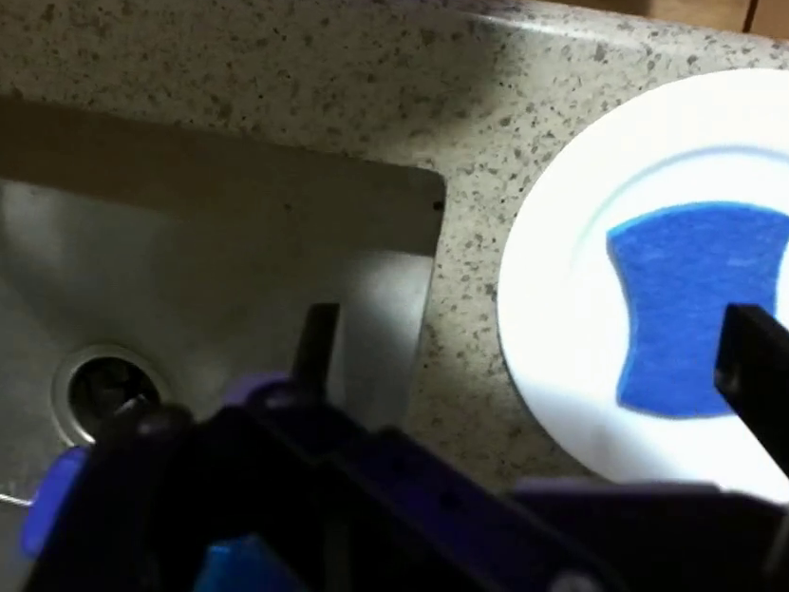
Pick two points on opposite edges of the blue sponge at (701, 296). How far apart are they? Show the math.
True size ≈ 11.0 cm
Edge pixels: (701, 203), (701, 416)
Size in the image = 416 - 203 = 213 px
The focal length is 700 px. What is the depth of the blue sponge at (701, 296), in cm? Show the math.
Depth = focal length × true size / size in the image = 700 × 11.0 / 213 = 36.2 cm
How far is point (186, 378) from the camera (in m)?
0.585
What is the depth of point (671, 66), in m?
0.334
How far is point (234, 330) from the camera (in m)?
0.569
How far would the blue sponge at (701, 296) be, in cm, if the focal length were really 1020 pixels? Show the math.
Depth = focal length × true size / size in the image = 1020 × 11.0 / 213 = 52.7 cm
